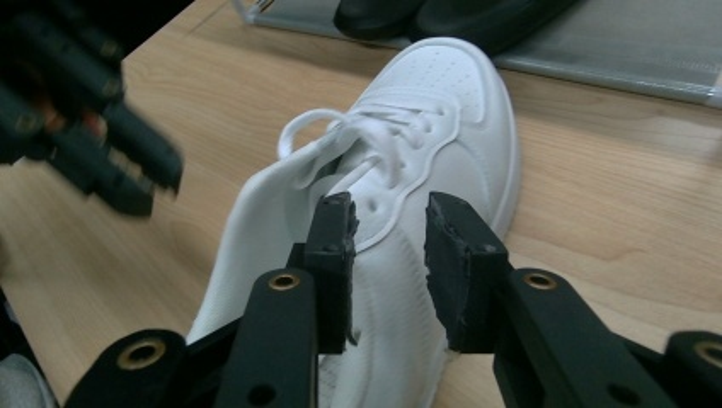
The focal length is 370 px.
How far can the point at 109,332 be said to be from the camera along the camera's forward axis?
25.5cm

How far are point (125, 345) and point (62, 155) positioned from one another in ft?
0.373

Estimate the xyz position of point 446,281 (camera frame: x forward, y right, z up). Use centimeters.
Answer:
(8.5, 2.0, -1.8)

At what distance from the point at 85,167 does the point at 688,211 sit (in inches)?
10.74

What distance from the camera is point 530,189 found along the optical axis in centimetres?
22.0

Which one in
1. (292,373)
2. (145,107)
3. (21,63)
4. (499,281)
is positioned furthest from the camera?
(145,107)

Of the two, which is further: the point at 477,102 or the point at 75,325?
the point at 75,325

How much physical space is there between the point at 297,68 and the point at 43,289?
28.9 centimetres

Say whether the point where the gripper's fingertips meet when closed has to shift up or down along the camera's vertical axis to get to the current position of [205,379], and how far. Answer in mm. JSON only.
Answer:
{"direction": "down", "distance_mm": 23}

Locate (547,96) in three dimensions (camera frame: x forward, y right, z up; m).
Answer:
(0.254, 0.130, 0.074)

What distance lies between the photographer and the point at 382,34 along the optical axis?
30.9cm

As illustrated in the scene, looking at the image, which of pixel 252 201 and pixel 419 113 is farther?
pixel 419 113

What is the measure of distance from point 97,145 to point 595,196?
241 millimetres

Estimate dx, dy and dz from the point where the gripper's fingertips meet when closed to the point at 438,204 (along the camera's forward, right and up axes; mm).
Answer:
(-16, 11, 6)

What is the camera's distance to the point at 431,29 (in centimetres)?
27.2

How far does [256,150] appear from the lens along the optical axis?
31.4cm

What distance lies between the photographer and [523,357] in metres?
0.067

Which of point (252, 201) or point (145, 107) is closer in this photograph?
point (252, 201)

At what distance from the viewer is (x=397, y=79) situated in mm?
215

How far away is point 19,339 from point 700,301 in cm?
43.8

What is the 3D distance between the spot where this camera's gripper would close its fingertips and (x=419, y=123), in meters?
0.081

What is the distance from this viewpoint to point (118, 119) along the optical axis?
0.151 metres

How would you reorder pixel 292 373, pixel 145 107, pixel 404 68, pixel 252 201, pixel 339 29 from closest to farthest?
pixel 292 373 < pixel 252 201 < pixel 404 68 < pixel 339 29 < pixel 145 107

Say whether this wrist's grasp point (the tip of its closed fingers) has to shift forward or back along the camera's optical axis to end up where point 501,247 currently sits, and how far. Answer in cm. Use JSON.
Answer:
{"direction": "back", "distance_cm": 3.7}

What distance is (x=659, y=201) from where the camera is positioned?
0.194 m

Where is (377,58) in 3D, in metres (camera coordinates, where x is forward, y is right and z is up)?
(0.334, 0.016, 0.131)
